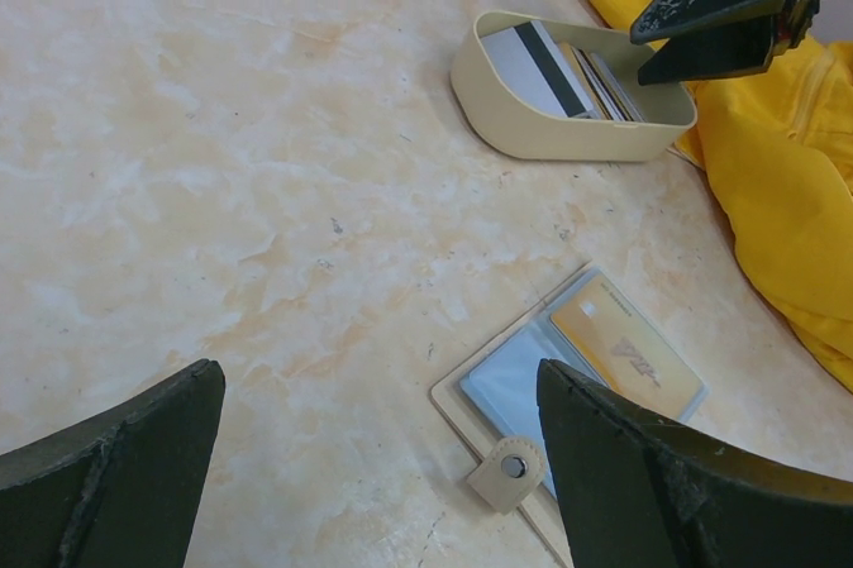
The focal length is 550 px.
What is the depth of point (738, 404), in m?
0.34
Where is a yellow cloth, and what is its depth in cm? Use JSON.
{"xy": [824, 101], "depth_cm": 48.8}
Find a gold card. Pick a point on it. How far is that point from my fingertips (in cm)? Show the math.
Where the fingertips would meet: pixel (377, 375), depth ≈ 14.9 cm
Gold card: pixel (597, 319), depth ≈ 30.7 cm
Ahead = object depth − fingertip depth = 30.7 − 14.9 = 15.8 cm
Right of the fingertips ≈ 12.4 cm
Down from the fingertips ≈ -1.1 cm
Straight-line distance = √(ahead² + right² + down²) = √(15.8² + 12.4² + (-1.1)²) = 20.1 cm
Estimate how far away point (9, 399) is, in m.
0.20
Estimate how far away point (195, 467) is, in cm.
12.7
